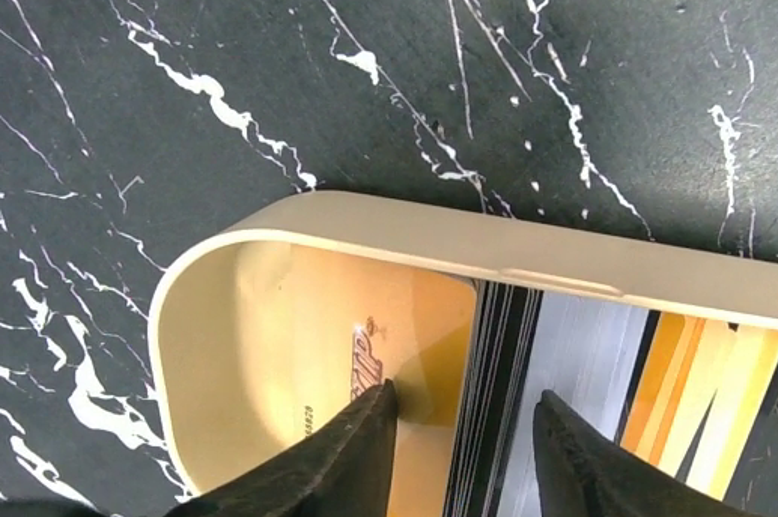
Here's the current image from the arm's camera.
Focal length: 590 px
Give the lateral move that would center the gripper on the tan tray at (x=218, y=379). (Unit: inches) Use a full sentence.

The side offset from the fingertips to the tan tray at (x=218, y=379) works out to 2.8 in to the left.

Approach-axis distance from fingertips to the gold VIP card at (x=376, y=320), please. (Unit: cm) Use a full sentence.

Ignoring sideways offset, the gold VIP card at (x=376, y=320) is ahead of the fingertips along the gripper's pointing direction by 1.6 cm.

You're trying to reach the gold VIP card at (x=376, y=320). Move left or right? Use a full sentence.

To reach the gold VIP card at (x=376, y=320), the hand has to go left.

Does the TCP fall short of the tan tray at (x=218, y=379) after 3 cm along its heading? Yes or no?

no

